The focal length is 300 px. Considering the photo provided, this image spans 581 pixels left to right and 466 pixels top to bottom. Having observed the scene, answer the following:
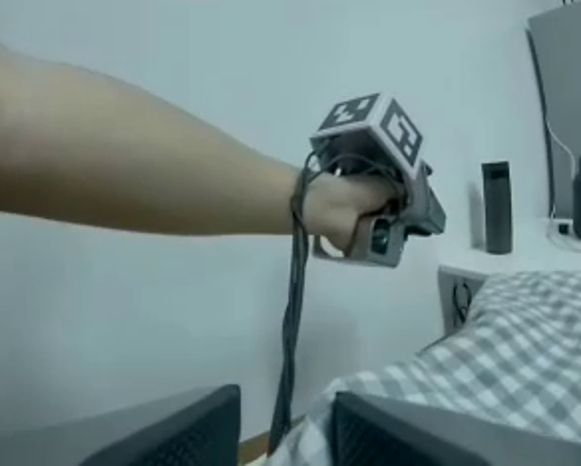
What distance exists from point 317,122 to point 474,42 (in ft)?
2.017

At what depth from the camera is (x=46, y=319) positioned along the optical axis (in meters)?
0.373

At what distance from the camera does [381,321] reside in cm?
62.8

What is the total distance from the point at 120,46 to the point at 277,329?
0.544 meters

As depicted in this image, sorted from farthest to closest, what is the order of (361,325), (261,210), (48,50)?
(361,325), (48,50), (261,210)

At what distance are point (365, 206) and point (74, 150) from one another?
235 millimetres

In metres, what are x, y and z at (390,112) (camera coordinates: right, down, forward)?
(0.092, -0.111, 0.257)

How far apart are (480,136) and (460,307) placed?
46.9 centimetres

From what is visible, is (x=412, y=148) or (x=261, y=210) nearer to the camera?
(x=261, y=210)

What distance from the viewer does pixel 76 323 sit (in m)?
0.393

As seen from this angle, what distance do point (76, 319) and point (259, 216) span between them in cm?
38.1

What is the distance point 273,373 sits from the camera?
1.756ft

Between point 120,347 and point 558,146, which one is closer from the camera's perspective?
point 120,347

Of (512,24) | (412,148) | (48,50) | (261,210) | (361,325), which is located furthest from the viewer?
(512,24)

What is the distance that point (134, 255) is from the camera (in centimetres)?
42.3

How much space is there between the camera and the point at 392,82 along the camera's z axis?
0.589 m

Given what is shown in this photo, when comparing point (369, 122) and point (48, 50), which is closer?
point (369, 122)

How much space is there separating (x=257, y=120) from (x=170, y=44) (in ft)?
0.618

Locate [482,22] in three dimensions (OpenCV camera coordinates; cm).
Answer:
(58.4, -64.5, 71.5)

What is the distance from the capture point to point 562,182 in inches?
34.11

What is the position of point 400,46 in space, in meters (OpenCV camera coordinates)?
(0.248, -0.420, 0.592)

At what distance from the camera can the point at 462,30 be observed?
0.677 metres

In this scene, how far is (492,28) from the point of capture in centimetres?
73.8
